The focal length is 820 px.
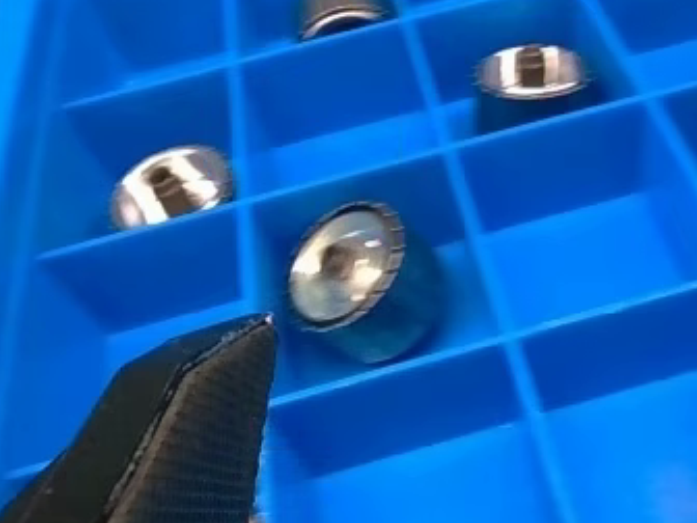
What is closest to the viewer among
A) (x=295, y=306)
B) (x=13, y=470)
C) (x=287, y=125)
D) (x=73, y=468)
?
(x=73, y=468)

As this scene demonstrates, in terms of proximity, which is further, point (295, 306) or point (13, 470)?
point (295, 306)

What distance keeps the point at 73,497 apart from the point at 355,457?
13.0 centimetres

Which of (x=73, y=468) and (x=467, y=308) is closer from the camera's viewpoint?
(x=73, y=468)

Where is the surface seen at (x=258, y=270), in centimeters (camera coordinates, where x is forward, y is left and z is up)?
(20.2, 2.1, -0.2)

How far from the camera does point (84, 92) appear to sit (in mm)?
258

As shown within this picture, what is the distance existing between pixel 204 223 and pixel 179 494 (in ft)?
0.453

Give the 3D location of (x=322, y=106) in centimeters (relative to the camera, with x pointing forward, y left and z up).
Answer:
(25.3, 0.7, 4.7)

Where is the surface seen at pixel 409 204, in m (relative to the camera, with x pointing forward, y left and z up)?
(0.215, -0.016, 0.015)

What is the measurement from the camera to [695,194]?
0.608 ft

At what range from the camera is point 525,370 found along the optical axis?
0.581ft

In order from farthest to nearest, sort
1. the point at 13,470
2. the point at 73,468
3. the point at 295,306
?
the point at 295,306 > the point at 13,470 > the point at 73,468

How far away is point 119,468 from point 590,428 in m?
0.144

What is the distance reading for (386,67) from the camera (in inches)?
9.68

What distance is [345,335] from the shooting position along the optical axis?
198 millimetres

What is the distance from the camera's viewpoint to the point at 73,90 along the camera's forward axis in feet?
0.822

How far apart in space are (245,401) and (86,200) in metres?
0.162

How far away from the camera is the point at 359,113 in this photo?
0.256m

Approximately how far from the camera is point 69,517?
0.221 feet

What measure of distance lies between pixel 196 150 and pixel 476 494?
12.0 centimetres

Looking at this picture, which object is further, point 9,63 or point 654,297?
point 9,63

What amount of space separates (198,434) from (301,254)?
131mm

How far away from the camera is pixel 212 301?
22.7 cm
